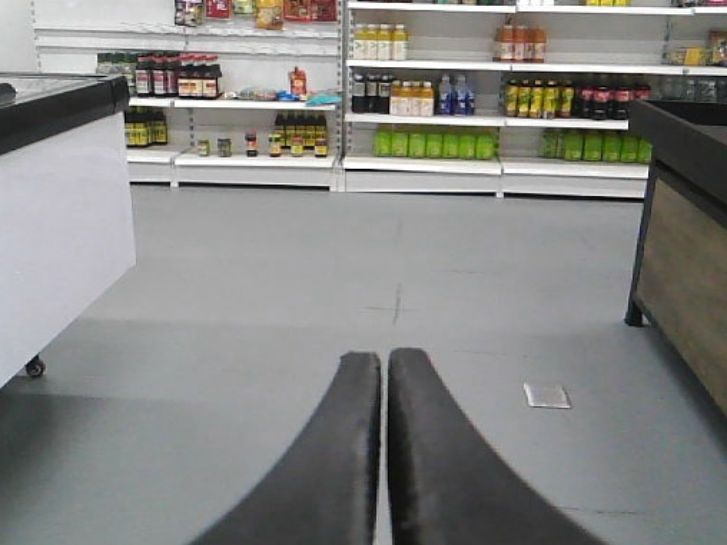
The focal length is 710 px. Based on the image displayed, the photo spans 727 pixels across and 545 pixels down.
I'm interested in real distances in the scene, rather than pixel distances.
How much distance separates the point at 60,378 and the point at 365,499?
2.146 meters

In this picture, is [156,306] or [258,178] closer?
[156,306]

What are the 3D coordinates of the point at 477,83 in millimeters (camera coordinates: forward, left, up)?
(3989, -651, 1085)

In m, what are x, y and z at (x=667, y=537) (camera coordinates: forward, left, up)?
(1.469, -0.615, -0.535)

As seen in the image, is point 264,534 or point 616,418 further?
point 616,418

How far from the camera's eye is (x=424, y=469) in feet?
0.270

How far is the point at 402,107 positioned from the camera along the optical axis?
12.517 feet

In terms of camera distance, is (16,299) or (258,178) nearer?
(16,299)

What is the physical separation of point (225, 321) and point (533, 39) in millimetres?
2433

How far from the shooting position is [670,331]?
2.024m

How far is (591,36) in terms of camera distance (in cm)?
386.2

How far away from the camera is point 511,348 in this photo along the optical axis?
222.3cm

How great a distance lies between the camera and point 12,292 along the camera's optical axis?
53.74 inches

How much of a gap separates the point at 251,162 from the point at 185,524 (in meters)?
2.669

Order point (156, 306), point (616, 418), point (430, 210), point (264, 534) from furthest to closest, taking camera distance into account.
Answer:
point (430, 210) → point (156, 306) → point (616, 418) → point (264, 534)

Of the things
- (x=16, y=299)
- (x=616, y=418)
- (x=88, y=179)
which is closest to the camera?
(x=16, y=299)

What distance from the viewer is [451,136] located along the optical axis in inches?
155.62

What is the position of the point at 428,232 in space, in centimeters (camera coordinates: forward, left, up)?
(326.8, -30.1, 18.6)

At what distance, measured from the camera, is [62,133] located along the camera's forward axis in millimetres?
1508

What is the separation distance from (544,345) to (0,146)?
63.89 inches

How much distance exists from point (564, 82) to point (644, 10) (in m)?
0.537

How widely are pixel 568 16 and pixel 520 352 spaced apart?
241.6 cm

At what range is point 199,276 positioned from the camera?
2.732 m
